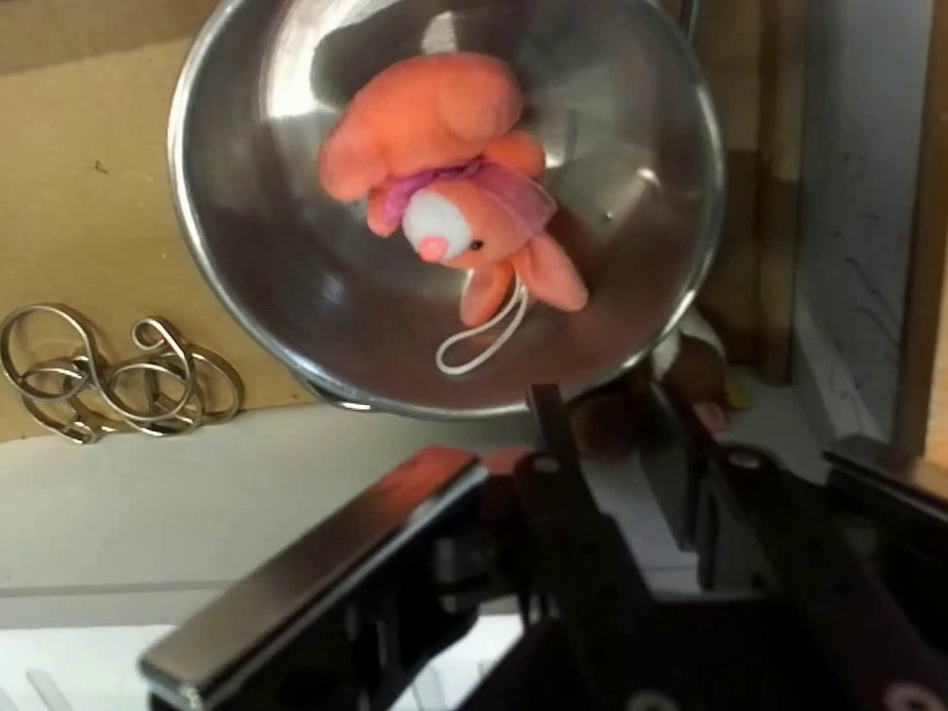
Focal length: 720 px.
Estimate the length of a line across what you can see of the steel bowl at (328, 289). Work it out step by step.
Real span ≈ 12.8 cm
Edge pixels: (179, 209), (721, 209)
Apparent span = 721 − 179 = 542 px
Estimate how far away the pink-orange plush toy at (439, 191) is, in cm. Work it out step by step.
Real span ≈ 7.3 cm
Edge pixels: (399, 62), (481, 323)
Apparent span = √((481 − 399)² + (323 − 62)²) = 274 px
Distance = focal length × real span / apparent span = 720 × 7.3 / 274 = 19.2 cm
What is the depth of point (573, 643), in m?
0.078
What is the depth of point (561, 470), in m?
0.120
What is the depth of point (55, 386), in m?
0.273
